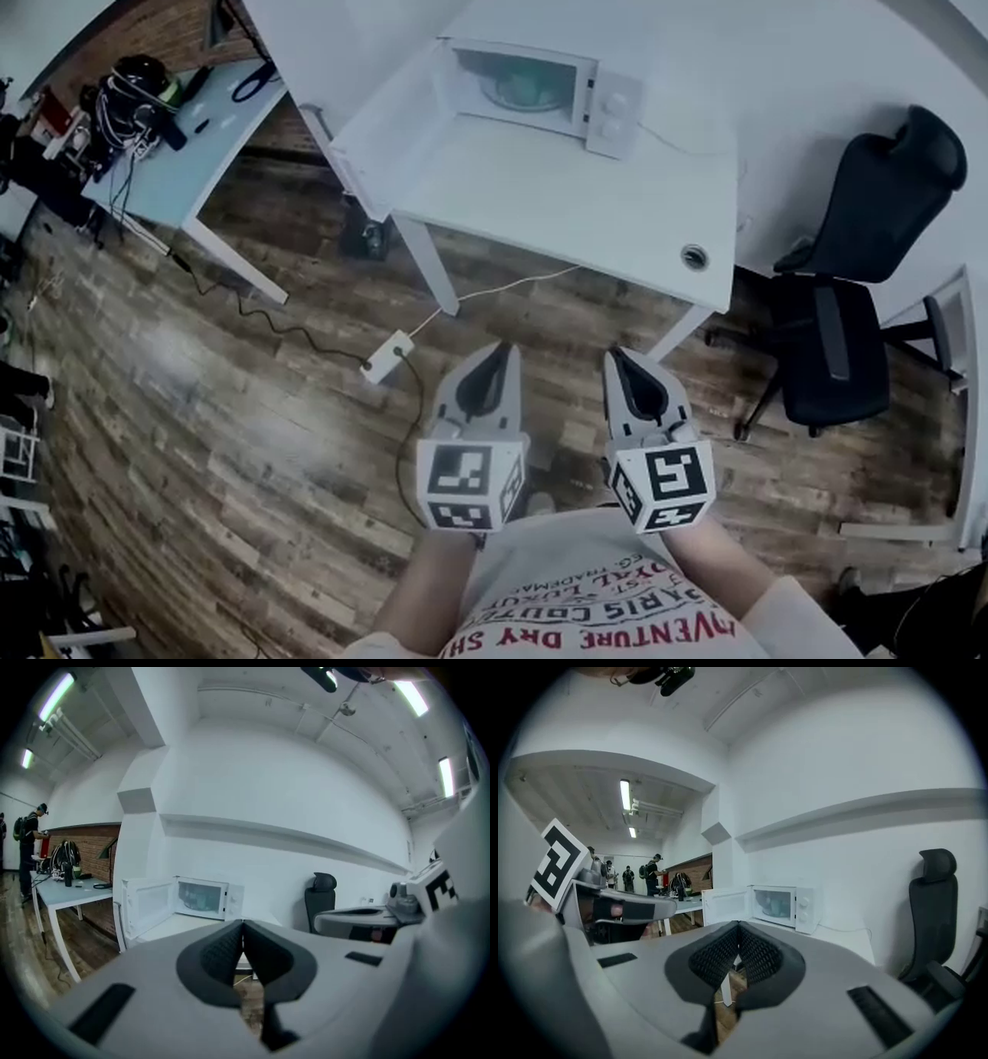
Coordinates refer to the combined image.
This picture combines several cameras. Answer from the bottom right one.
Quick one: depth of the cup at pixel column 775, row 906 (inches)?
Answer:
28.7 in, roughly.
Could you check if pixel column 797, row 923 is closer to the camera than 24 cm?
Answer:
no
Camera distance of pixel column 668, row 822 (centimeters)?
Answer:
It's roughly 365.0 cm from the lens.
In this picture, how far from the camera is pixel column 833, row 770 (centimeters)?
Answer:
52.5 cm or so.
